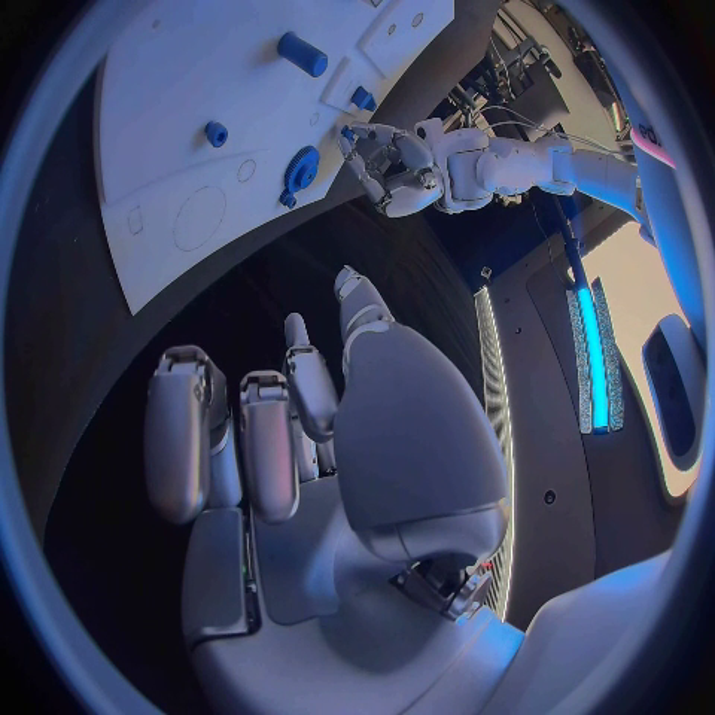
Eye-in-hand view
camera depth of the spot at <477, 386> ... 190.6 cm
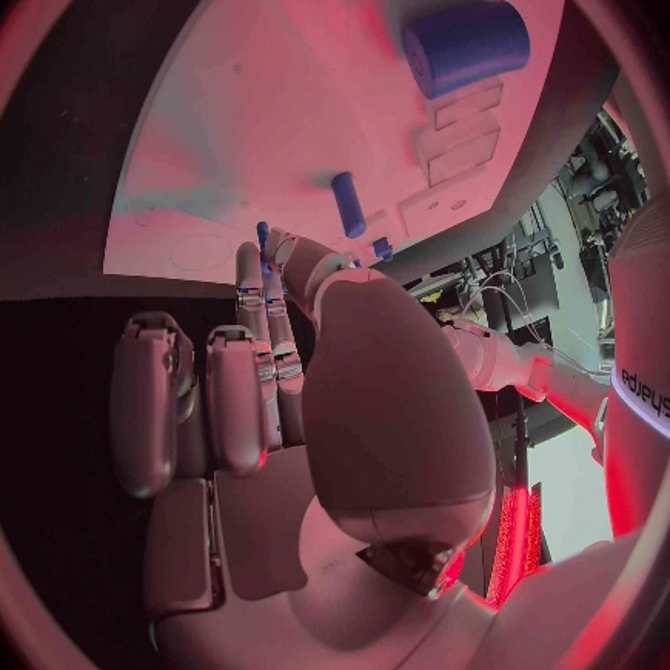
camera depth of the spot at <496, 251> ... 68.8 cm
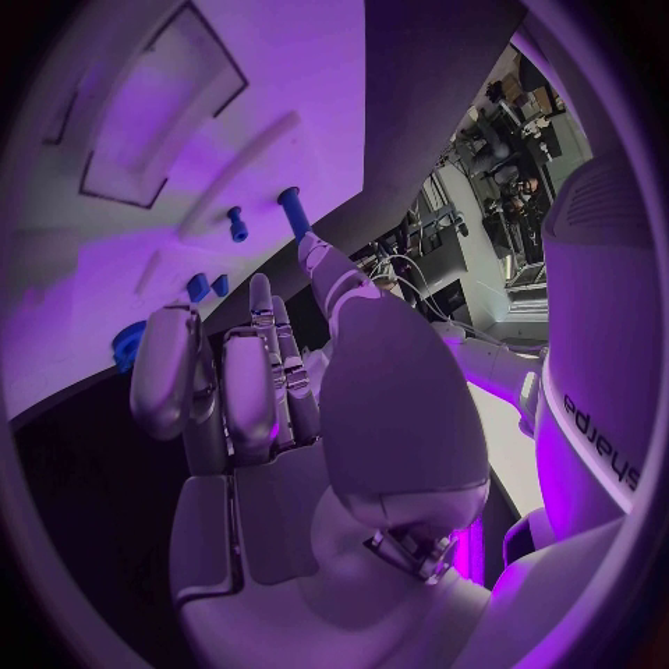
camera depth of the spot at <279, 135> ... 8.8 cm
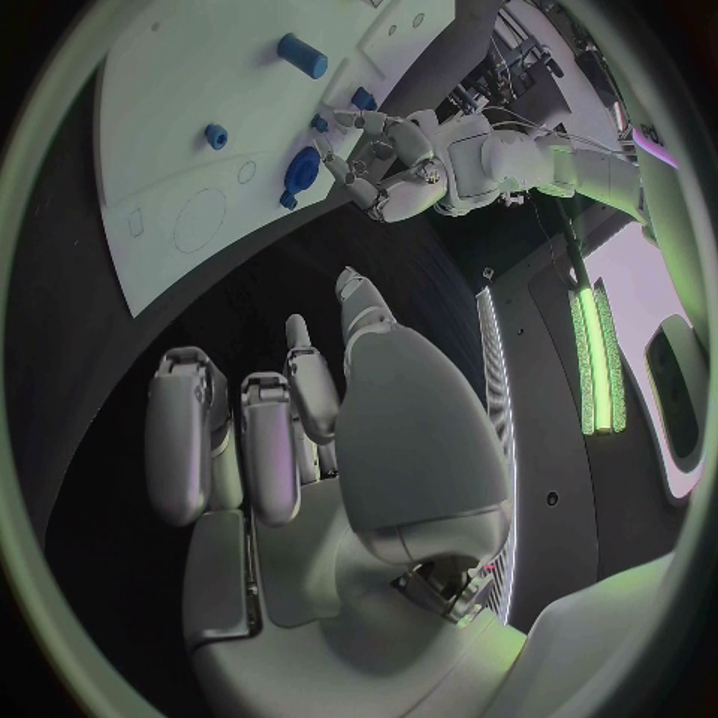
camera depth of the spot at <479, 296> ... 301.5 cm
